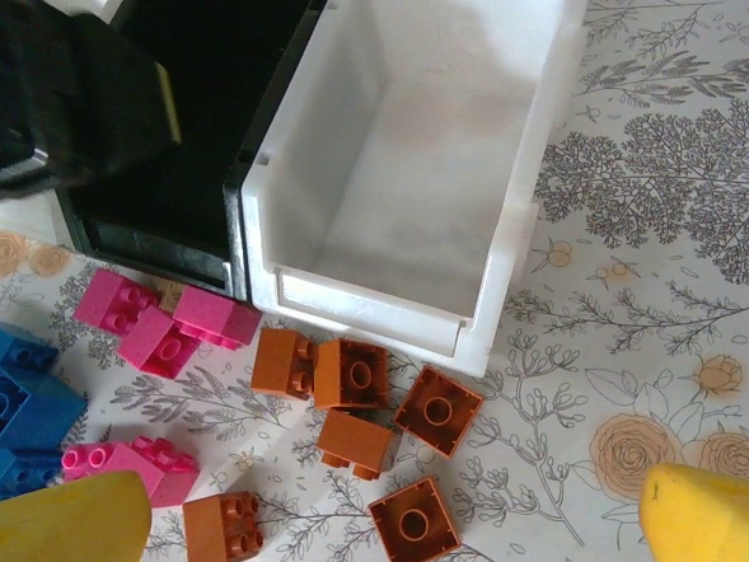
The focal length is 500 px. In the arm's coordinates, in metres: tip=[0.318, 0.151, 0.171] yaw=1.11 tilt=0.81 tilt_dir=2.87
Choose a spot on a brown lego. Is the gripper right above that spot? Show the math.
Brown lego: at (412, 518)
Where the gripper would land: (455, 489)
Error right in the image ≈ -0.019 m
Error up in the image ≈ -0.012 m
Image right, in the arm's axes = (cos(yaw), sin(yaw)) = (cos(1.11), sin(1.11)) = (0.445, 0.896)
Image up, in the arm's axes = (-sin(yaw), cos(yaw)) = (-0.896, 0.445)
Move = error right × image right + error up × image up = -0.019 × (0.445, 0.896) + (-0.012) × (-0.896, 0.445) = (0.002, -0.022) m
Goal = tip + move = (0.318, 0.151) + (0.002, -0.022) = (0.320, 0.129) m
Length of the move = √(0.002² + (-0.022)²) = 0.022 m
Lined up (within 0.02 m)? 0.022 ≥ 0.02, so no
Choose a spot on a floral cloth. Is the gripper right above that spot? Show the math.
Floral cloth: at (644, 355)
Where the gripper would land: (455, 489)
Error right in the image ≈ 0.095 m
Error up in the image ≈ 0.061 m
Image right, in the arm's axes = (cos(yaw), sin(yaw)) = (cos(1.11), sin(1.11)) = (0.445, 0.896)
Image up, in the arm's axes = (-sin(yaw), cos(yaw)) = (-0.896, 0.445)
Move = error right × image right + error up × image up = 0.095 × (0.445, 0.896) + 0.061 × (-0.896, 0.445) = (-0.012, 0.112) m
Goal = tip + move = (0.318, 0.151) + (-0.012, 0.112) = (0.306, 0.263) m
Length of the move = √((-0.012)² + 0.112²) = 0.113 m
Lined up (within 0.02 m)? 0.113 ≥ 0.02, so no
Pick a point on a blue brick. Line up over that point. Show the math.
Blue brick: at (27, 407)
Where the gripper would land: (455, 489)
Error right in the image ≈ -0.211 m
Error up in the image ≈ 0.041 m
Image right, in the arm's axes = (cos(yaw), sin(yaw)) = (cos(1.11), sin(1.11)) = (0.445, 0.896)
Image up, in the arm's axes = (-sin(yaw), cos(yaw)) = (-0.896, 0.445)
Move = error right × image right + error up × image up = -0.211 × (0.445, 0.896) + 0.041 × (-0.896, 0.445) = (-0.131, -0.171) m
Goal = tip + move = (0.318, 0.151) + (-0.131, -0.171) = (0.187, -0.020) m
Length of the move = √((-0.131)² + (-0.171)²) = 0.215 m
Already lined up (within 0.02 m)? 0.215 ≥ 0.02, so no
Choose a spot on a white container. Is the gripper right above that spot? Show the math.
White container: at (389, 212)
Where the gripper would land: (455, 489)
Error right in the image ≈ -0.029 m
Error up in the image ≈ 0.151 m
Image right, in the arm's axes = (cos(yaw), sin(yaw)) = (cos(1.11), sin(1.11)) = (0.445, 0.896)
Image up, in the arm's axes = (-sin(yaw), cos(yaw)) = (-0.896, 0.445)
Move = error right × image right + error up × image up = -0.029 × (0.445, 0.896) + 0.151 × (-0.896, 0.445) = (-0.148, 0.041) m
Goal = tip + move = (0.318, 0.151) + (-0.148, 0.041) = (0.170, 0.192) m
Length of the move = √((-0.148)² + 0.041²) = 0.154 m
Lined up (within 0.02 m)? 0.154 ≥ 0.02, so no
